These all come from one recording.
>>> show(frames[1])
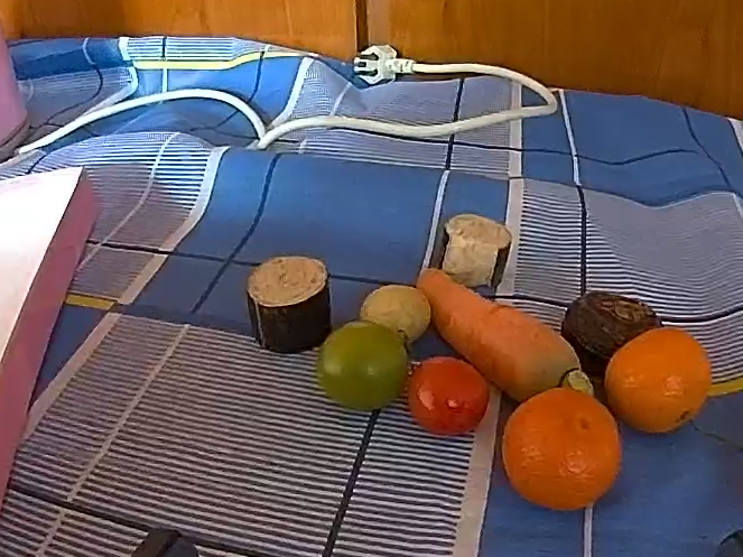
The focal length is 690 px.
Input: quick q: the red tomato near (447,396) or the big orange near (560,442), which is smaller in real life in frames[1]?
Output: red tomato
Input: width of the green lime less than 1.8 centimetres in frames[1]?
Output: no
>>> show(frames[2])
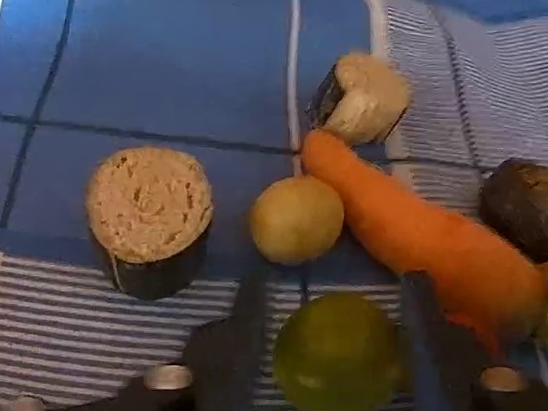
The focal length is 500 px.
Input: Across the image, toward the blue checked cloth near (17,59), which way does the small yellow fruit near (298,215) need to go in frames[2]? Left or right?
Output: left
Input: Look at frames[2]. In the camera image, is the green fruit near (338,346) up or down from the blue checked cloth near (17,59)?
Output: down
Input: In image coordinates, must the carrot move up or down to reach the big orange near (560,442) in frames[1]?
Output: down
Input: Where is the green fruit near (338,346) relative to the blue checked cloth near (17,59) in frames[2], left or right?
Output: right
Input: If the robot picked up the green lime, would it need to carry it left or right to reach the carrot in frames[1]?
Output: right
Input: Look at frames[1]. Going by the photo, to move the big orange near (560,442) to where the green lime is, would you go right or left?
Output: left
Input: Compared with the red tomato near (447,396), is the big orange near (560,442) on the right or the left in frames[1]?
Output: right
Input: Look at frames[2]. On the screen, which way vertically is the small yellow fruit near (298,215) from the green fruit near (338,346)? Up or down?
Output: up
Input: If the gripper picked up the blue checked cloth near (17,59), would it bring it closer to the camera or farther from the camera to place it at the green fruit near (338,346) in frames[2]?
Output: closer
